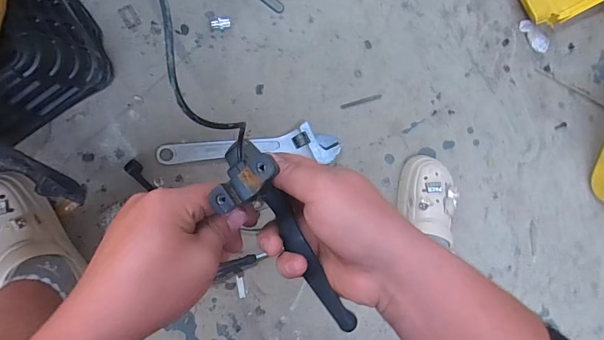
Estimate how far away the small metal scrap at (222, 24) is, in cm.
72.8
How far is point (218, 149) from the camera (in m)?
0.721
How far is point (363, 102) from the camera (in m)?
0.777
